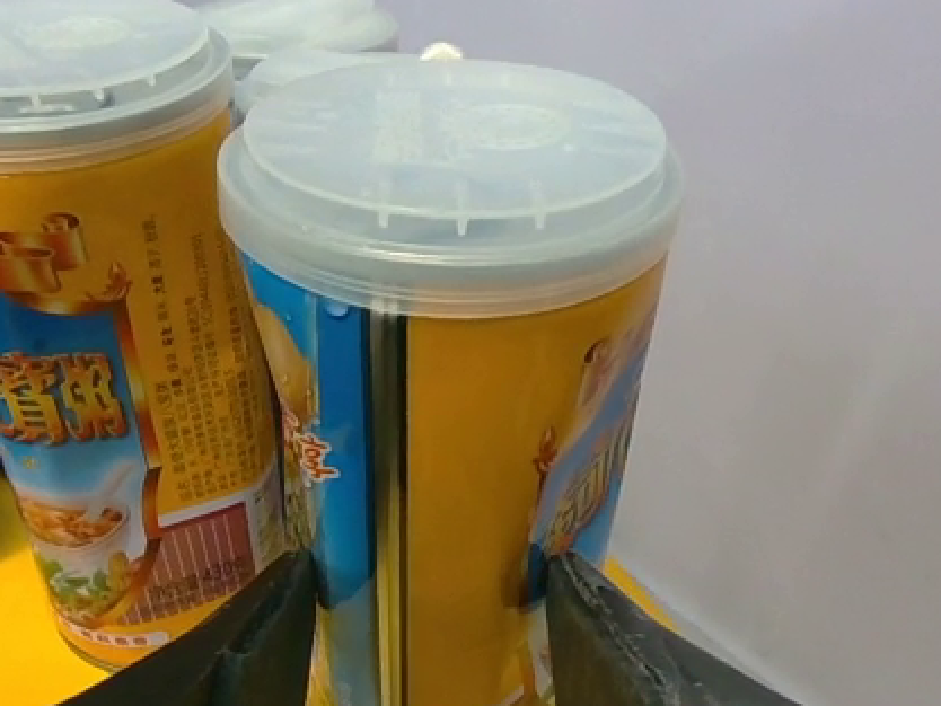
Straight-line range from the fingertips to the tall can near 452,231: 0.06 metres.
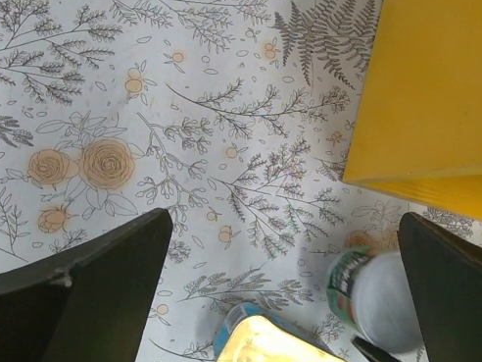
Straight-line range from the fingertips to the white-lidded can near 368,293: 0.13 metres.
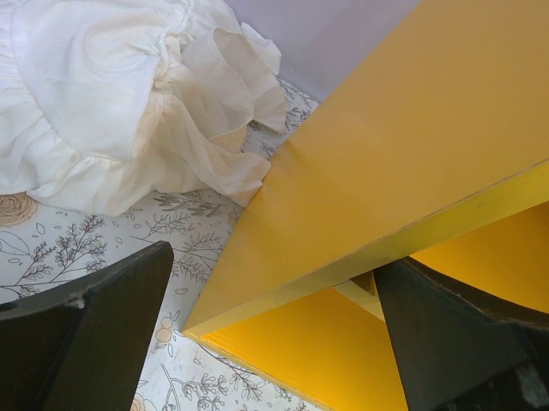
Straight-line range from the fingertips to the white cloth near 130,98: 0.16 metres.
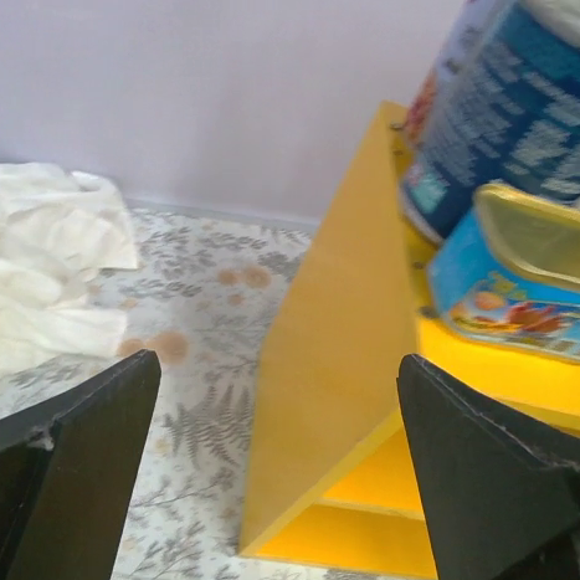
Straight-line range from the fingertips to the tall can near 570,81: 0.16 metres.
